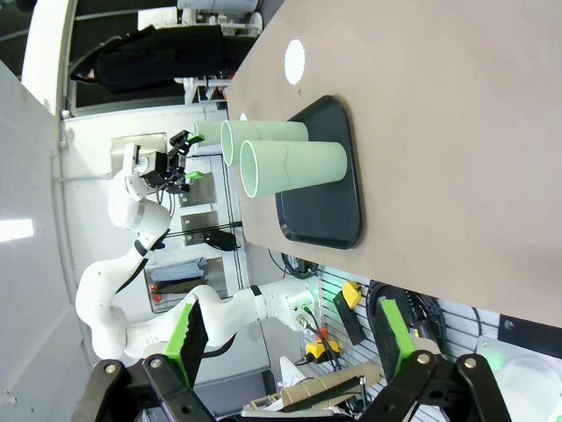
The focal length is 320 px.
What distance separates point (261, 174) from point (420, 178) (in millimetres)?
212

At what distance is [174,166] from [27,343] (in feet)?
8.97

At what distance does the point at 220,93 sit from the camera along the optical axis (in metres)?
3.67

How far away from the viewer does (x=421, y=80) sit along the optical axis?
330 millimetres

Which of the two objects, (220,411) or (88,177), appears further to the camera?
(220,411)

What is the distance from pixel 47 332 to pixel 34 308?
1.191ft

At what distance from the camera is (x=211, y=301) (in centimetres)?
91.6

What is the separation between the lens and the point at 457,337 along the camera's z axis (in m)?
0.49

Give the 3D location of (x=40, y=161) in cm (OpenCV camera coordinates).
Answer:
(-282.4, -65.7, 287.5)

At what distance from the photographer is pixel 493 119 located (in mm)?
256

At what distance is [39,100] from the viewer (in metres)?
2.69

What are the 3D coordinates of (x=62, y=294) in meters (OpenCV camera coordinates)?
(-2.752, 0.946, 3.191)

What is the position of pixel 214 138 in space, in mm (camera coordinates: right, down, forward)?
(-220, -247, 953)

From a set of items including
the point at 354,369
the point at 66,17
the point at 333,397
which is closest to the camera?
the point at 333,397

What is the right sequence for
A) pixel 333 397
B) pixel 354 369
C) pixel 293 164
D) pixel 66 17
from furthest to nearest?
1. pixel 66 17
2. pixel 354 369
3. pixel 333 397
4. pixel 293 164

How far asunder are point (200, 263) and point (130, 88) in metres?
2.40

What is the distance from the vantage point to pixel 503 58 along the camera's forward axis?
0.738ft

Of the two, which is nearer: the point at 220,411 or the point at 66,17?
the point at 66,17

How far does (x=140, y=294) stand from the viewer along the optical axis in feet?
12.86

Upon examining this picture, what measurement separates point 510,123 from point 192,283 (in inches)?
160.44

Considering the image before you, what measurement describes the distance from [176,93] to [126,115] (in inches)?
30.63

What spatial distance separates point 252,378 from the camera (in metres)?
4.66

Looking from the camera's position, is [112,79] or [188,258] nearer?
[112,79]
